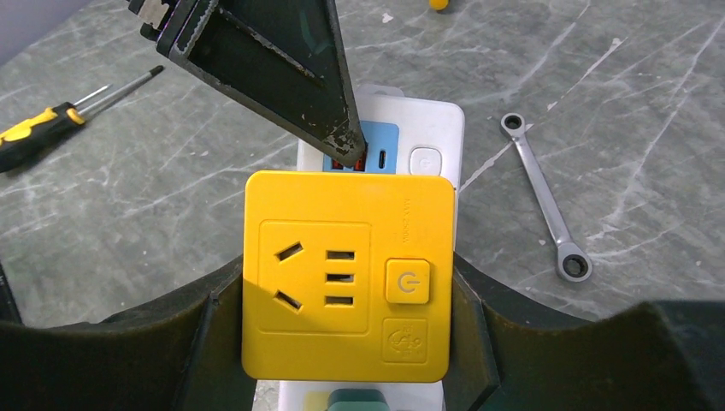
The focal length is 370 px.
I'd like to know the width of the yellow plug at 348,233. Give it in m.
Looks like 0.06 metres.
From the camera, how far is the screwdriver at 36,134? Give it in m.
0.37 metres.
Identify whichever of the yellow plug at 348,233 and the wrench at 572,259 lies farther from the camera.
The wrench is farther.
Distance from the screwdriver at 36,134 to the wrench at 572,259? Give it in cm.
Best guess: 50 centimetres.
